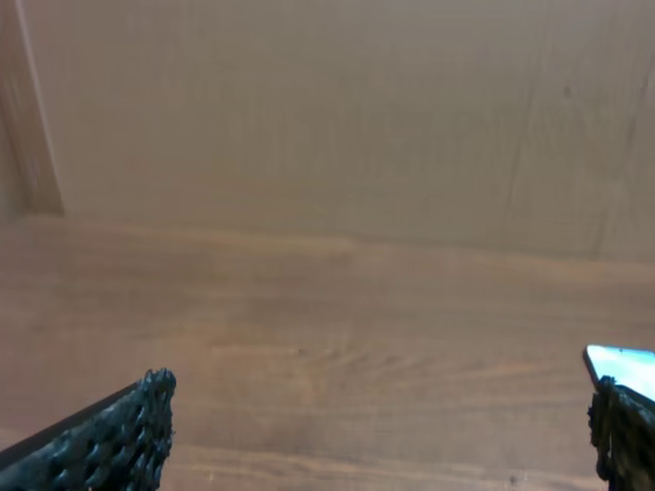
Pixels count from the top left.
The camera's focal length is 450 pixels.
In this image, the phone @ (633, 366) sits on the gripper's right.
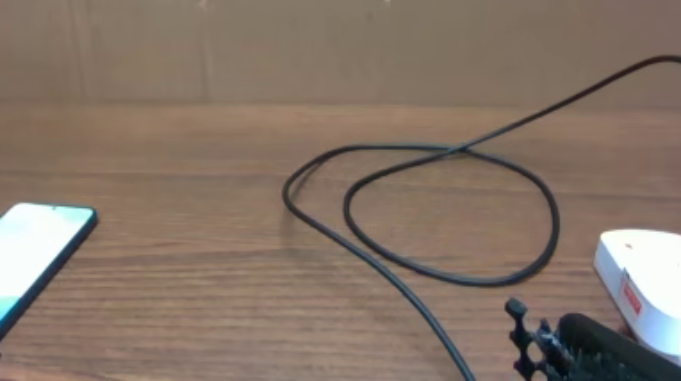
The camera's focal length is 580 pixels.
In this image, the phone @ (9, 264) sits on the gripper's left.
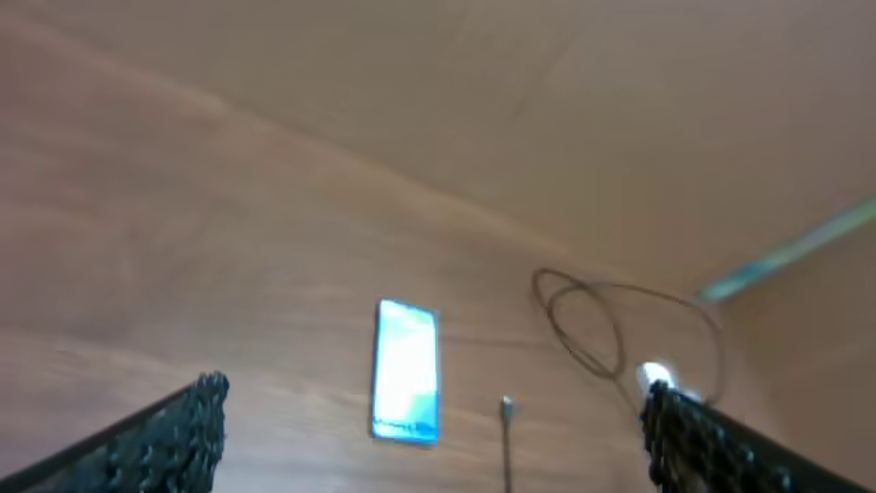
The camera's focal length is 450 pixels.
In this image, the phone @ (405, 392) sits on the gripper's left.
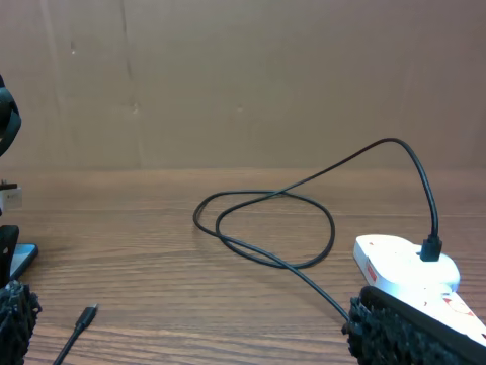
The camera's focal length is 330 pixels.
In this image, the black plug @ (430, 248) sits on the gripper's right.
